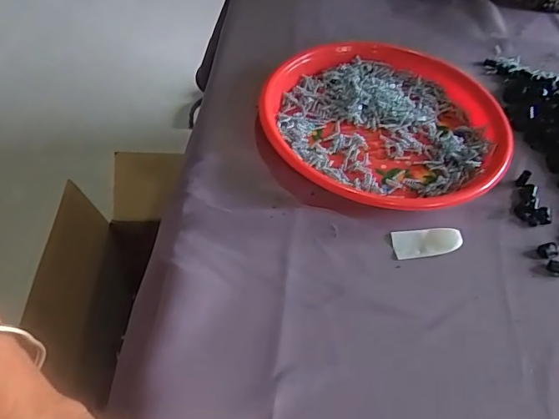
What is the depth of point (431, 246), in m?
0.38
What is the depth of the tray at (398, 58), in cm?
46.2
